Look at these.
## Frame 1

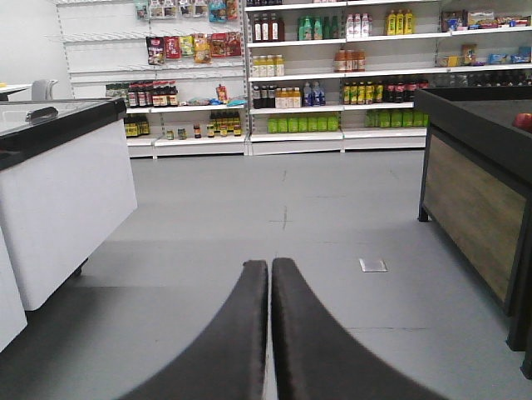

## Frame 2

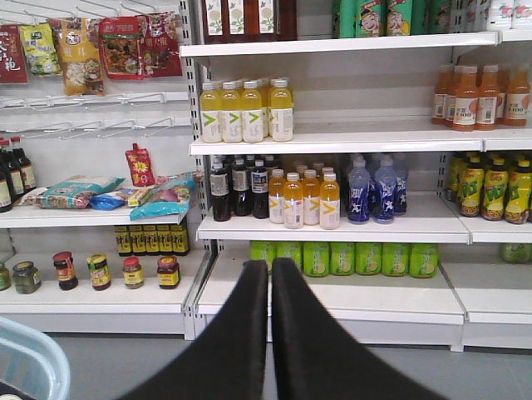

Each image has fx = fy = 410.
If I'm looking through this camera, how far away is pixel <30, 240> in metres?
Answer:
about 1.8 m
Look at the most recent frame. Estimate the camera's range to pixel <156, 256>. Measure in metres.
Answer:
about 1.6 m
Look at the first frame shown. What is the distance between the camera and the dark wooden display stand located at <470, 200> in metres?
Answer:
about 1.7 m
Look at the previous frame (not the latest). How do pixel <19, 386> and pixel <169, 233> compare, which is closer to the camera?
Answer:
pixel <19, 386>
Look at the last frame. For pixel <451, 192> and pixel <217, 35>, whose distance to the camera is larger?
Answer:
pixel <451, 192>
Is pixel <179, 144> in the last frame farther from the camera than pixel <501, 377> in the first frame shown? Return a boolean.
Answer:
true
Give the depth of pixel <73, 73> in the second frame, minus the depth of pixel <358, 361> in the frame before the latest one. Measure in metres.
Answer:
1.5 m
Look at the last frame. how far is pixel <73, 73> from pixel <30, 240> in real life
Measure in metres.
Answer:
about 0.8 m
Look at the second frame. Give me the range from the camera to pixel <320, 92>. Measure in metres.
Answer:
about 1.5 m
